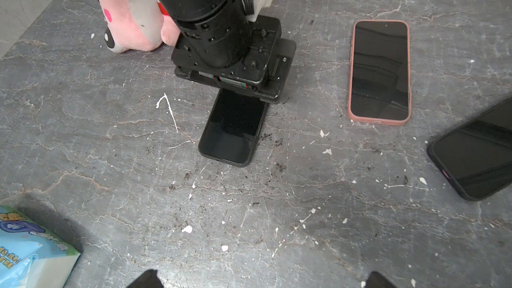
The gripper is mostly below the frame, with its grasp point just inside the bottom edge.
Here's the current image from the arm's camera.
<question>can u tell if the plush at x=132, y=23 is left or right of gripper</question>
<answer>Left.</answer>
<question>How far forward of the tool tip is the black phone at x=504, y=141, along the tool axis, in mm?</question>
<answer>About 165 millimeters.</answer>
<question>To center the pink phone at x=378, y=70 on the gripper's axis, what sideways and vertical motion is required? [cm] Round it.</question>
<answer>Right by 15 centimeters and up by 6 centimeters.</answer>
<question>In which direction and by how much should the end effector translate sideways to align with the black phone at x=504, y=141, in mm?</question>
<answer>Right by 274 millimeters.</answer>
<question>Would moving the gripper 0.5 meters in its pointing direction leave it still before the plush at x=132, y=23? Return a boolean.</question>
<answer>False</answer>
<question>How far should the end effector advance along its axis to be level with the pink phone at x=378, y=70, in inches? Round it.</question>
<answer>About 9 inches.</answer>
